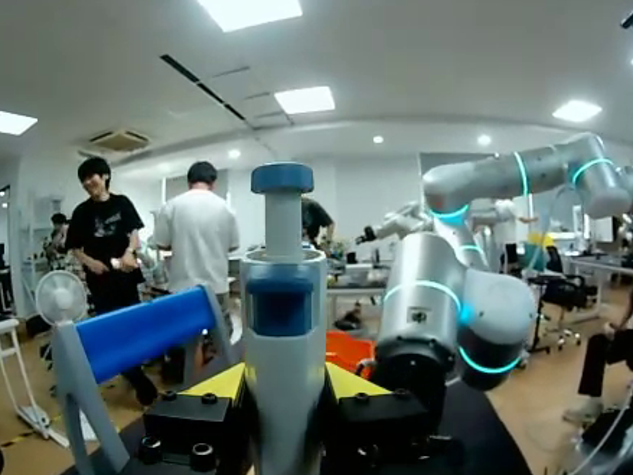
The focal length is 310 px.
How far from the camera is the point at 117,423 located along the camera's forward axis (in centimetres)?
132.7

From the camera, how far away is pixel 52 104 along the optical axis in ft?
6.67

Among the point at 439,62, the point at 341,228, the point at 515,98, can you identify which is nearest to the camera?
the point at 439,62

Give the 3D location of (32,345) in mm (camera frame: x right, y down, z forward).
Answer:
(-3201, 1214, 2188)

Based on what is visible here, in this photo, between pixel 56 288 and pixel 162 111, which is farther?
pixel 162 111

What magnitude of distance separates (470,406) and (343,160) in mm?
5322

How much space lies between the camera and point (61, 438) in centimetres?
99.0

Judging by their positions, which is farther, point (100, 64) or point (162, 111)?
point (162, 111)

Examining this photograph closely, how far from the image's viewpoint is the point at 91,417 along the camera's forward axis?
0.20m

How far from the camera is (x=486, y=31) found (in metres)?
1.76

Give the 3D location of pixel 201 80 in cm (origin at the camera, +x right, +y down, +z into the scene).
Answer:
(-105.4, -152.0, 249.7)

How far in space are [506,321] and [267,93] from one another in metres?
3.26

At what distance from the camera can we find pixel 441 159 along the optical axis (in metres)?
5.33

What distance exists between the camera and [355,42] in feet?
7.06

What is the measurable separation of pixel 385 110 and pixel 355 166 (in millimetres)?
1875

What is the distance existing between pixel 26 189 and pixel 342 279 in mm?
4591

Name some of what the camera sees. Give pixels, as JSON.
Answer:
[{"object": "pipette", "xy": [281, 308]}]

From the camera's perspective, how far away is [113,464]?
19.6cm
